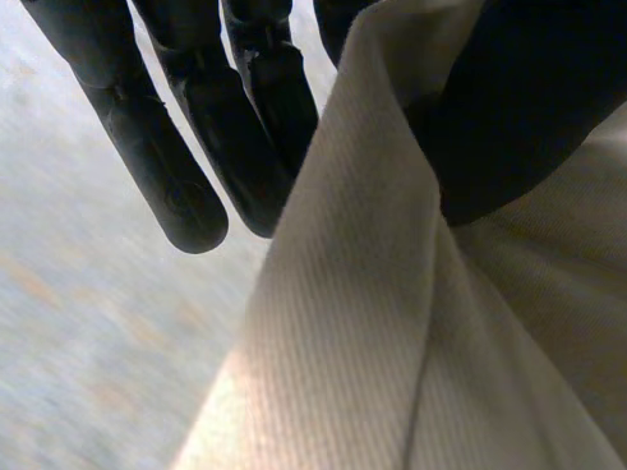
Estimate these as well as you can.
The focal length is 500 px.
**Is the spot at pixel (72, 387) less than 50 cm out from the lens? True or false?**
False.

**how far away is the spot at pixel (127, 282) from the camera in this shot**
Roughly 68.6 cm from the viewpoint.

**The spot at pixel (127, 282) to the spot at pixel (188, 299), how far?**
roughly 8.4 cm

